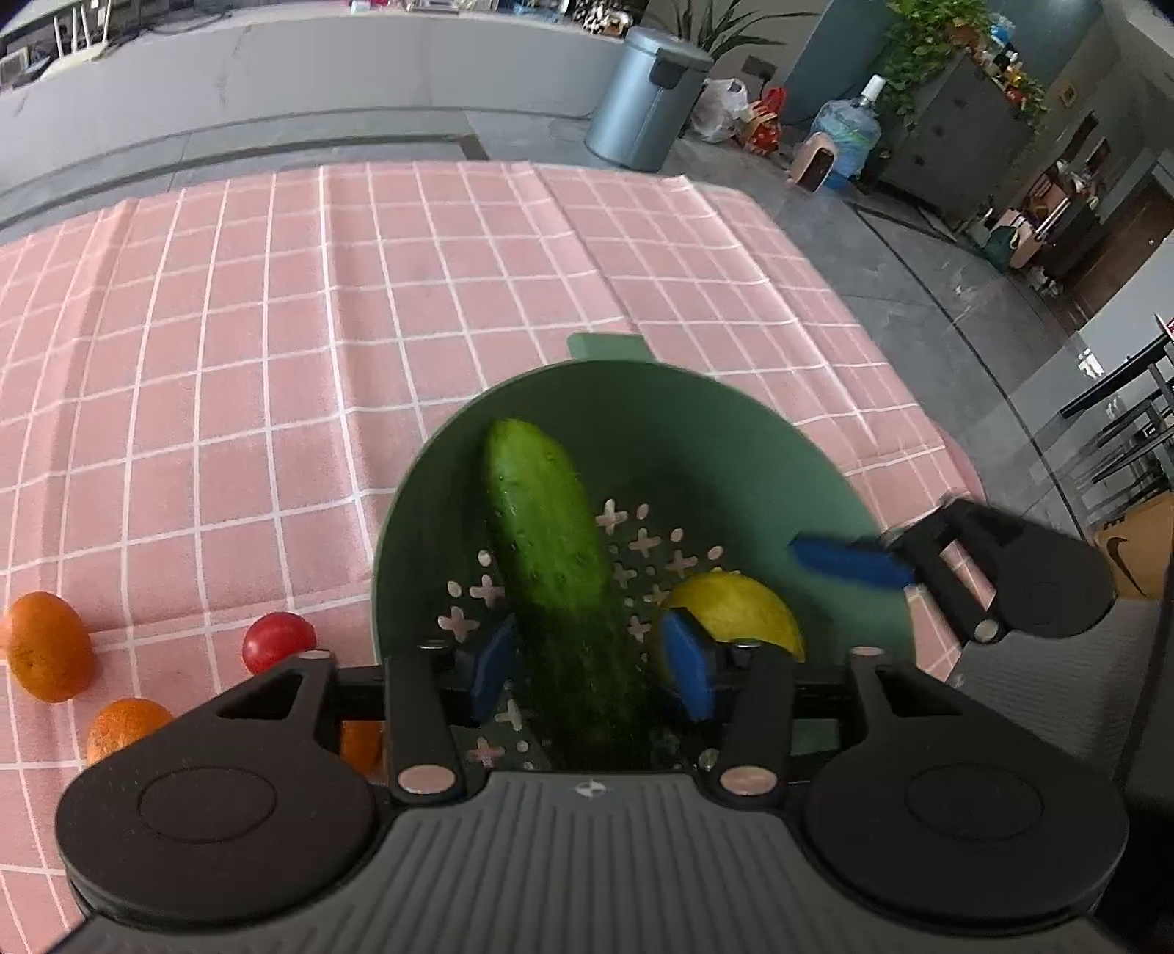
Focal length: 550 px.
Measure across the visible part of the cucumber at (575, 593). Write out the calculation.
Physical span ≈ 3.5 cm
Endpoints: (511, 605), (613, 587)
Apparent span = √((613 - 511)² + (605 - 587)²) = 104 px
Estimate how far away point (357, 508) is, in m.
0.223
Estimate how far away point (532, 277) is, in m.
0.337
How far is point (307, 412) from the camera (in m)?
0.239
